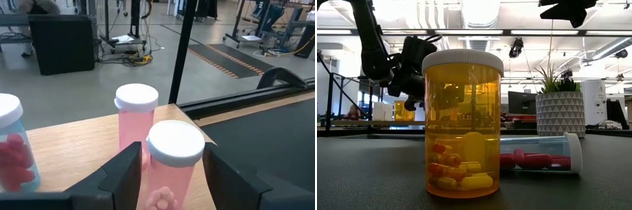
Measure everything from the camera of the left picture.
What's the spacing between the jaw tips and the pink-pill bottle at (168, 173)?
That's about 0.7 inches.

